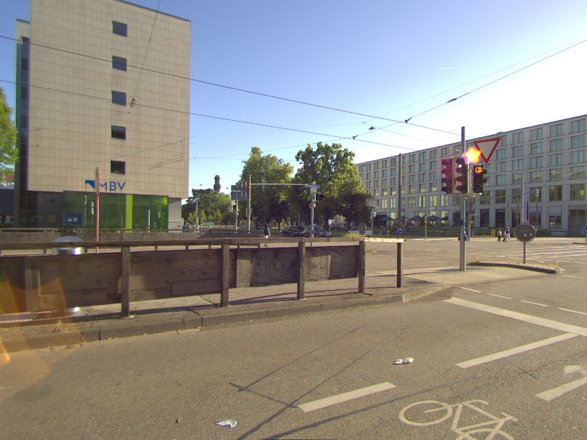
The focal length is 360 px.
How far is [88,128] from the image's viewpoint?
34.8 metres

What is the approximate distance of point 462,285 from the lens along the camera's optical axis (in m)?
8.53

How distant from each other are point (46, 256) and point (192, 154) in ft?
114

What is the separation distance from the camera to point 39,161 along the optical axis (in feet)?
108

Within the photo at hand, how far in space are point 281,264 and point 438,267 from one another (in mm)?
6871

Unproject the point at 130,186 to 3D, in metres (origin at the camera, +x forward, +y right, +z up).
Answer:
(36.57, -16.43, 3.23)

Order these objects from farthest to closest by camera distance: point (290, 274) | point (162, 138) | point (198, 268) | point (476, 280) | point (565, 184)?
point (565, 184), point (162, 138), point (476, 280), point (290, 274), point (198, 268)

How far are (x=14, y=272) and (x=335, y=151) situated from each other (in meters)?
66.2

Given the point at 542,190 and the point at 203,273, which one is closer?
the point at 203,273

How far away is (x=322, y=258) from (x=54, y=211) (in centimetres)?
3525

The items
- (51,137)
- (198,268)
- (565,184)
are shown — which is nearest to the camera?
(198,268)

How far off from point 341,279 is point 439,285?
2.28 metres

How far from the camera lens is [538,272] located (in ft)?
35.2

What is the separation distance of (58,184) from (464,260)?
3480cm

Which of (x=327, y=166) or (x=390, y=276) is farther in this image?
(x=327, y=166)

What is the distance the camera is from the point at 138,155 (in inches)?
1455

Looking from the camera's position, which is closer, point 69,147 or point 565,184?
point 69,147

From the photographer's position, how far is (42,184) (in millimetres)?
33058

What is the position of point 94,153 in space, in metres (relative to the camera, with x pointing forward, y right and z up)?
(35.04, -19.14, 6.13)

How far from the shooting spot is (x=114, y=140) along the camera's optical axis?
3593cm

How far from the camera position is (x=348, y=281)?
8.35 m

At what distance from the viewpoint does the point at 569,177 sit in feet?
234

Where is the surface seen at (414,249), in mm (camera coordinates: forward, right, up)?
(20363, 6839, -1631)
